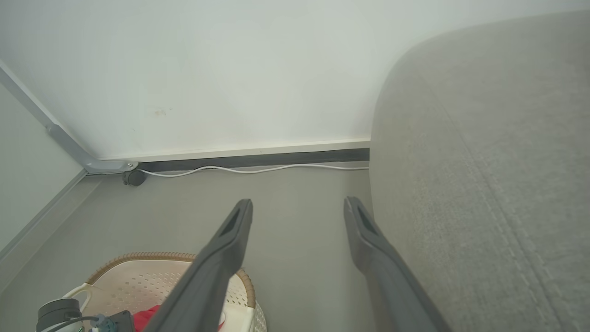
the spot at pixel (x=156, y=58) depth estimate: 54.0 cm
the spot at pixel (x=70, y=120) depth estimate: 72.0 cm
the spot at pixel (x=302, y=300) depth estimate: 42.7 cm
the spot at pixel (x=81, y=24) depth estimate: 49.8 cm
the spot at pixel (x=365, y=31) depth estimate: 44.4 cm
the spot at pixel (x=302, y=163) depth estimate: 71.1 cm
